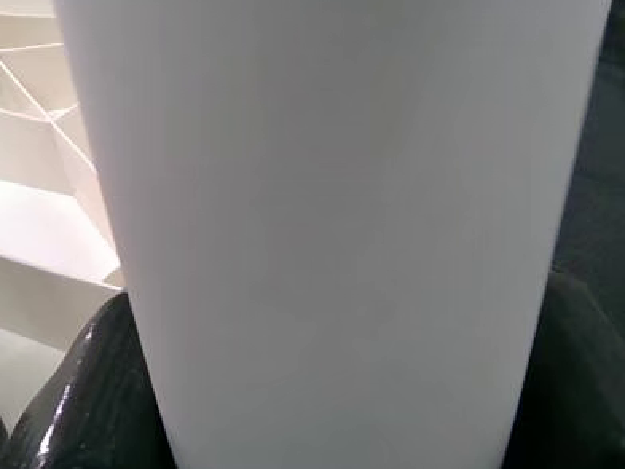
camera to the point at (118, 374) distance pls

6.0 cm.

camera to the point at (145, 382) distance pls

6.0 cm.

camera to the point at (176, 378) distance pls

5.6 cm.

